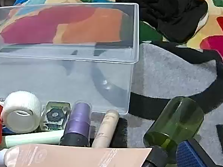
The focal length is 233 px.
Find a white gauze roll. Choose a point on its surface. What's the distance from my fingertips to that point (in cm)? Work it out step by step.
Where the fingertips would meet: pixel (78, 140), depth ≈ 12.9 cm
White gauze roll: pixel (22, 111), depth ≈ 21.3 cm
Forward = object depth - fingertip depth = 21.3 - 12.9 = 8.4 cm
Right of the fingertips ≈ -5.2 cm
Down from the fingertips ≈ -0.3 cm
Straight-line distance = √(forward² + right² + down²) = √(8.4² + (-5.2)² + (-0.3)²) = 9.9 cm
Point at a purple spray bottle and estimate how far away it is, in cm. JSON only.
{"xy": [78, 122], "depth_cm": 19.9}
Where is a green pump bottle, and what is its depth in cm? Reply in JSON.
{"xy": [174, 124], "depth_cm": 18.3}
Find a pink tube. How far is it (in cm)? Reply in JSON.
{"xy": [78, 159], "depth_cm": 14.2}
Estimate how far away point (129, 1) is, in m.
0.667
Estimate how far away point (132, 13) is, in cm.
33.0
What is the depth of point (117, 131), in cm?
23.1
